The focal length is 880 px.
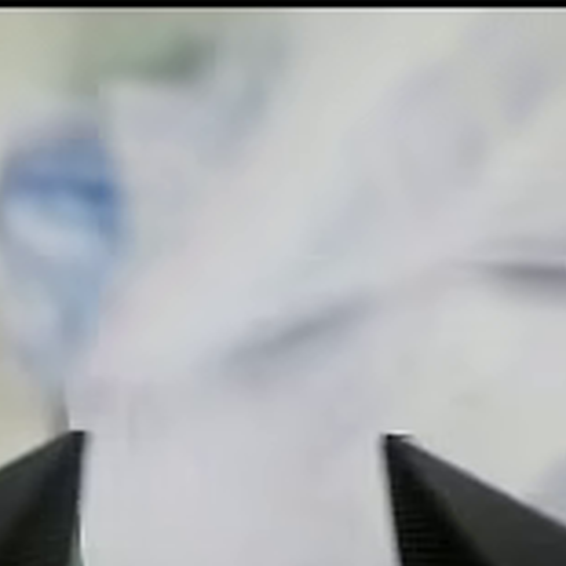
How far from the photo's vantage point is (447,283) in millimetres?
357

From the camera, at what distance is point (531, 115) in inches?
14.06

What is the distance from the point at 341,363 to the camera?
0.339m

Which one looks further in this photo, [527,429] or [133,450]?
[527,429]

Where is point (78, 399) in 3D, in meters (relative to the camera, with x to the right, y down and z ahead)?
(-0.067, 0.038, 0.285)

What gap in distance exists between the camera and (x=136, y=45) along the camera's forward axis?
10.54 inches

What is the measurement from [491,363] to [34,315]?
0.664 feet

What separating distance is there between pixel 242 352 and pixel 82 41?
0.119m

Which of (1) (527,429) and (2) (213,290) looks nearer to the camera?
(2) (213,290)

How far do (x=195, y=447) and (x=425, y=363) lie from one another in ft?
0.347

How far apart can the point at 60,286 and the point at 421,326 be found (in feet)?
0.498

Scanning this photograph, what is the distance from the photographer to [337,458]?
0.350 m

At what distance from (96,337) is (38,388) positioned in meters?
0.025

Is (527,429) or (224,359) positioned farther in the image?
(527,429)

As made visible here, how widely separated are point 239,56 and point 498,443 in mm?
215

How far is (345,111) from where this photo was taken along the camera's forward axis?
0.312 meters

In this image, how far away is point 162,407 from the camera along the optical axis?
0.990 ft

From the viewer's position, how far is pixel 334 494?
353mm

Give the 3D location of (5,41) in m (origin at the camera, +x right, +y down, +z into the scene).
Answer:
(-0.078, -0.068, 0.248)

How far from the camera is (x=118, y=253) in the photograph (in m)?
0.280

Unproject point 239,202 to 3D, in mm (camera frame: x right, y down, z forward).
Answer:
(-15, -27, 299)
